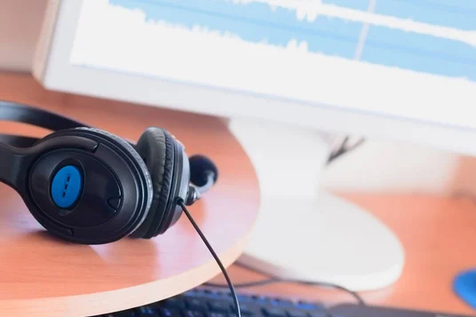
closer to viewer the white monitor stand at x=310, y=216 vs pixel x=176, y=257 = Pixel x=176, y=257.
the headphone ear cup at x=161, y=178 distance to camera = 81.3 centimeters.
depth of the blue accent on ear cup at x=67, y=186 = 79.2 centimeters.
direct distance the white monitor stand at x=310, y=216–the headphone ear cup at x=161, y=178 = 41.0 centimeters.
